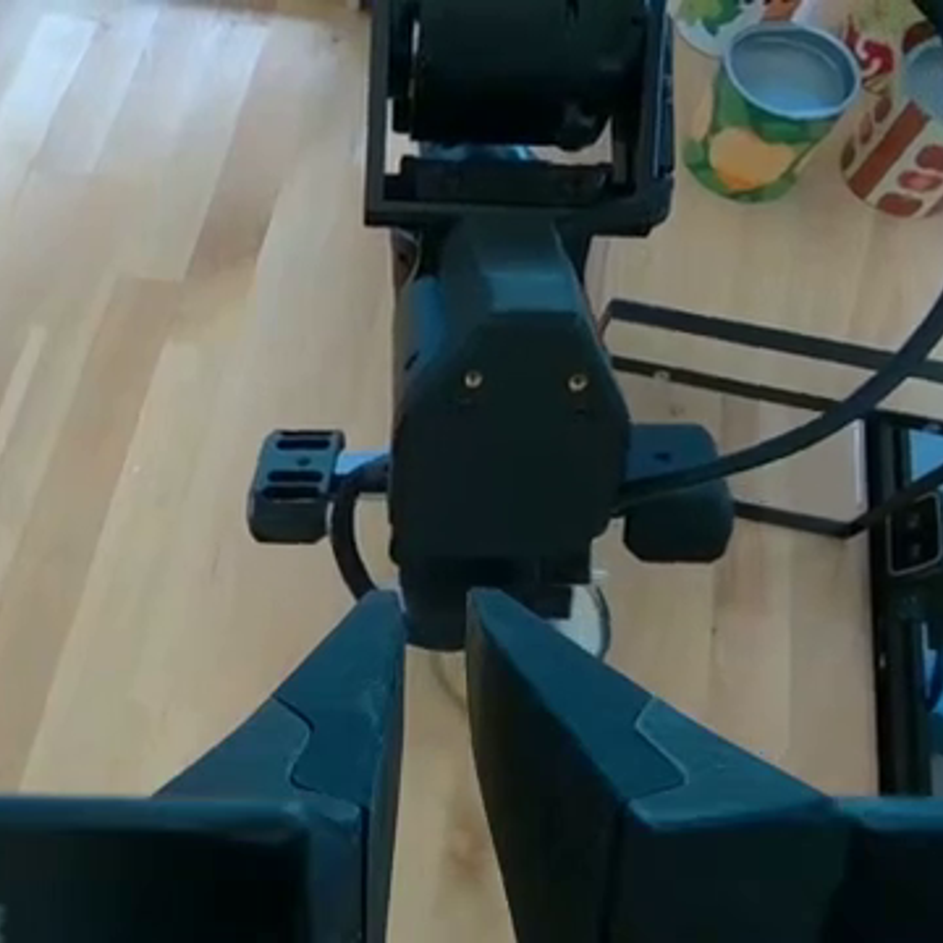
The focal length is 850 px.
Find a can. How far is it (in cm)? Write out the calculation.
Pixel: (787, 82)
Edge pixels: (716, 76), (816, 142)
Apparent span = sqrt((816 - 716)**2 + (142 - 76)**2) = 120 px
Physical span ~ 5.9 cm
Distance from the camera = focal length * physical span / apparent span = 850 * 5.9 / 120 = 41.8 cm
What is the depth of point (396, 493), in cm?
22.3
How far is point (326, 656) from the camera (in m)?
0.084
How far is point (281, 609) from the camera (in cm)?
51.2
